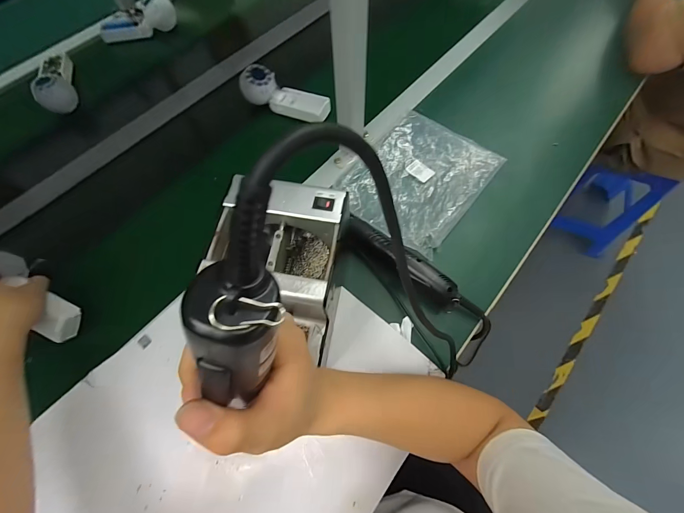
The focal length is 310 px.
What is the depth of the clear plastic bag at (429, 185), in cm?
48.5
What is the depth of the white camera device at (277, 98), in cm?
55.2
